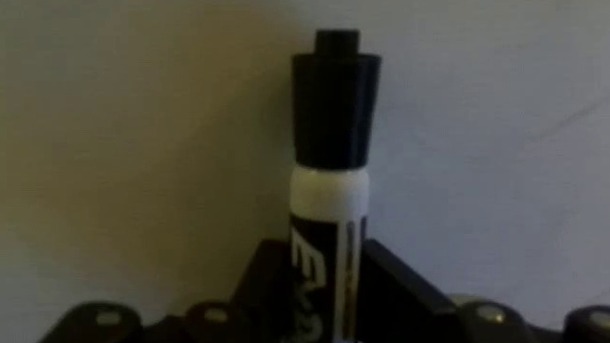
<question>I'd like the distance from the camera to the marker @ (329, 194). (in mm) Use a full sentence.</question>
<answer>The range from the camera to the marker @ (329, 194) is 147 mm.</answer>
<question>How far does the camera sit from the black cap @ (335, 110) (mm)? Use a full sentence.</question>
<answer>The camera sees the black cap @ (335, 110) at a depth of 143 mm.</answer>
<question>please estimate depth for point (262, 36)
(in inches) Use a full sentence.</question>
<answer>Seen from the camera, point (262, 36) lies at a depth of 6.1 in.</answer>
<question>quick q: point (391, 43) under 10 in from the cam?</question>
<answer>Yes.</answer>
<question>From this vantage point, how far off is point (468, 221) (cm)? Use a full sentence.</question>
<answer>From where the picture was taken, point (468, 221) is about 17.8 cm away.</answer>
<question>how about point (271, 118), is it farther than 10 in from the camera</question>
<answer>No.</answer>
